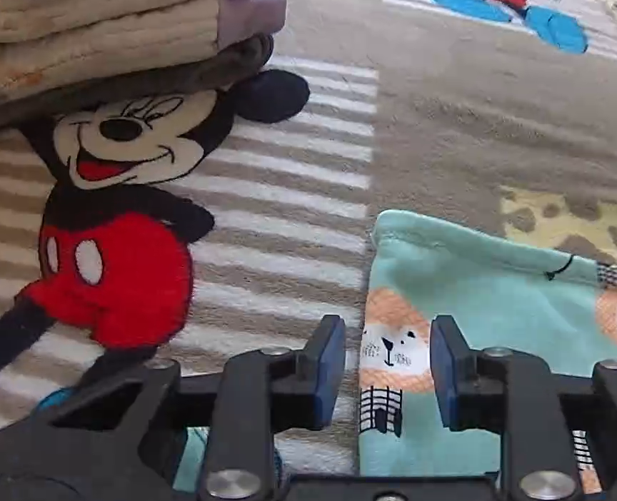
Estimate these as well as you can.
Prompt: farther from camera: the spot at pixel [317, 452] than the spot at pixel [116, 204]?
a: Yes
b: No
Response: b

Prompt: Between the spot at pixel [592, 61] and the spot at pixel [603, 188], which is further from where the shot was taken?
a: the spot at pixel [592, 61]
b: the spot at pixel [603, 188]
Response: a

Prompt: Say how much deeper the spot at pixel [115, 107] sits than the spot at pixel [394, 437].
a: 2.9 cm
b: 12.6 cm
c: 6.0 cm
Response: b

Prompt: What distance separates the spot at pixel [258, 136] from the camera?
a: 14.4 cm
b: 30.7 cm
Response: b

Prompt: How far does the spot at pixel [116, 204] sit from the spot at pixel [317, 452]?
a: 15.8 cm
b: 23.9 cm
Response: a

